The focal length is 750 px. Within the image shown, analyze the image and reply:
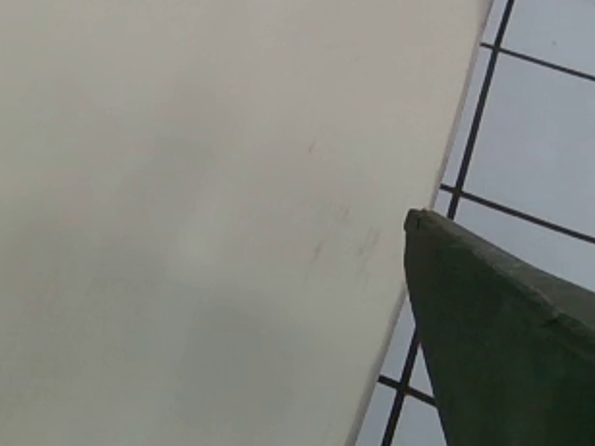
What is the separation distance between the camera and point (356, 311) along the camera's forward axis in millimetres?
273

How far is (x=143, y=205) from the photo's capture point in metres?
0.28

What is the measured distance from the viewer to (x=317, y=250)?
0.931ft

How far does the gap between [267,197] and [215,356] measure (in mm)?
66

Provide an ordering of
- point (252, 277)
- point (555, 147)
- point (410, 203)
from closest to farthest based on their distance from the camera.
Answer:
point (252, 277), point (410, 203), point (555, 147)

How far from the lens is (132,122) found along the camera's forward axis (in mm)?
304

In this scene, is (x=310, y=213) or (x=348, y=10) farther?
(x=348, y=10)

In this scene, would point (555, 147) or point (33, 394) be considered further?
point (555, 147)

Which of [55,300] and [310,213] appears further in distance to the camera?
[310,213]

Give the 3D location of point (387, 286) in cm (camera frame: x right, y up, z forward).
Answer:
(3.1, -2.2, 27.9)

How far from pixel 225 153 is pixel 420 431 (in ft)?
0.41

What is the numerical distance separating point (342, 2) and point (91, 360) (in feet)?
0.66

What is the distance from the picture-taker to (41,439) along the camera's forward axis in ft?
0.78

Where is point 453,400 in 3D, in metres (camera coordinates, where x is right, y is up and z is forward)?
(0.025, -0.029, 0.134)

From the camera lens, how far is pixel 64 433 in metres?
0.24

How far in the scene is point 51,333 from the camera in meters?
0.26

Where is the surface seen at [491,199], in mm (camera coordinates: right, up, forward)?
(74, 10, 304)

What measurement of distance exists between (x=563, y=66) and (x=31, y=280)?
244 mm

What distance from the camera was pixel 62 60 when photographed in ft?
1.04

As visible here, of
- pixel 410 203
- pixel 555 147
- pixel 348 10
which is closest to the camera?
pixel 410 203

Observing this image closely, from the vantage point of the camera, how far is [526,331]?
0.10 metres

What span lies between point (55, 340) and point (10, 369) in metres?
0.02

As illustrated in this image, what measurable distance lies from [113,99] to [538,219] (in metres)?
0.18
